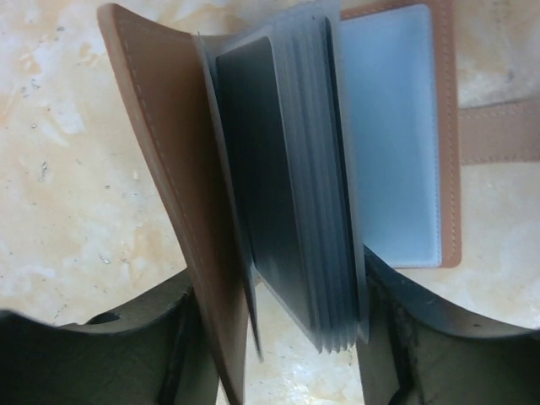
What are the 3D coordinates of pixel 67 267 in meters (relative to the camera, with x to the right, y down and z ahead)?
(-0.107, 0.034, 0.197)

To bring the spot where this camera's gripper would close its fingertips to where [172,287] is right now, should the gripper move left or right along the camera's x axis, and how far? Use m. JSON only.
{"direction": "left", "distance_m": 0.034}

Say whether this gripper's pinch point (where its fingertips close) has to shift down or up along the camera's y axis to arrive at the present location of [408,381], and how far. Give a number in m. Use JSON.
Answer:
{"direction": "down", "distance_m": 0.018}

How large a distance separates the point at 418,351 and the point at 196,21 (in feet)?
0.448

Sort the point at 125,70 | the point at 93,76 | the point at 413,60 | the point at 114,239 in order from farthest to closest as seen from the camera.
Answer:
the point at 114,239 → the point at 93,76 → the point at 413,60 → the point at 125,70

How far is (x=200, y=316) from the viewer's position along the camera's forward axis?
0.319 ft

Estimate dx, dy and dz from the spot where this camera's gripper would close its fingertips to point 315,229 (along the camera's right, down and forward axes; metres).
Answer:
(0.004, -0.012, -0.050)

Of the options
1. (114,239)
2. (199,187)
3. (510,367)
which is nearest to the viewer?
(510,367)

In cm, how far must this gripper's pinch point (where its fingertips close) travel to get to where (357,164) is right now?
4.4

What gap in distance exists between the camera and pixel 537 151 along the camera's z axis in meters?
0.130

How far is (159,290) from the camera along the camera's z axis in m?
0.094

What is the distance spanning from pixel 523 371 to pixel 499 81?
117 mm

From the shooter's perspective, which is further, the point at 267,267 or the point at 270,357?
the point at 270,357

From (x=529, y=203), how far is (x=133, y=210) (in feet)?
0.562

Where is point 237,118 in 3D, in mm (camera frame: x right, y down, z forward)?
(-10, -27, 116)

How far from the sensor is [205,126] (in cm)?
10.7

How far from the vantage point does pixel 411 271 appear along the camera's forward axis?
156 mm

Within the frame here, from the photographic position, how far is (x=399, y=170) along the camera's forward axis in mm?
143

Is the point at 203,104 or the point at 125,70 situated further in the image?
the point at 203,104

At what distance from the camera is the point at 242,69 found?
0.107 m

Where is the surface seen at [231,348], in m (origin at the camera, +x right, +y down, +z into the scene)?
(-0.011, 0.040, 0.102)

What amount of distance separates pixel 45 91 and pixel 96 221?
0.206ft

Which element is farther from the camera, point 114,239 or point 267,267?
point 114,239

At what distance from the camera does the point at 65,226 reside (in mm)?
189

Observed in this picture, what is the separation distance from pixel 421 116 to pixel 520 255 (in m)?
0.072

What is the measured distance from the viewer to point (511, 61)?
4.83 inches

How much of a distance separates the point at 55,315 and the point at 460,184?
221mm
